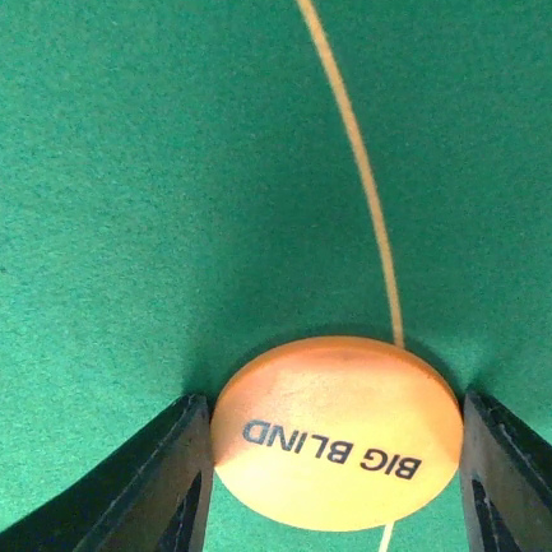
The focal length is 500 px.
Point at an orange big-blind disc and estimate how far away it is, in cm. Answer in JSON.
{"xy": [338, 430], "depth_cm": 8.9}
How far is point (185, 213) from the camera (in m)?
0.08
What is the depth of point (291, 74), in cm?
6.7
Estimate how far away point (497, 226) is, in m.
0.08
